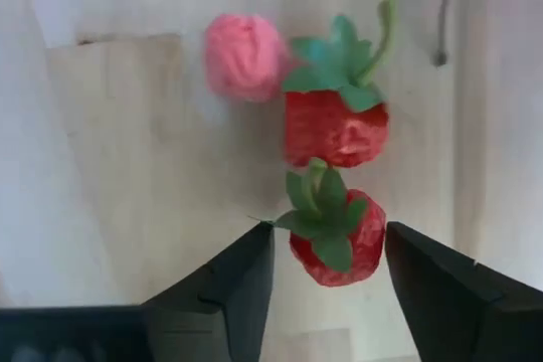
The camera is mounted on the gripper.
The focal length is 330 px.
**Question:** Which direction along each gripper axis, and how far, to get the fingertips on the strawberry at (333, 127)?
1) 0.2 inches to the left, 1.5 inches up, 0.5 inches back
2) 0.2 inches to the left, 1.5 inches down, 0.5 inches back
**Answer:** 1

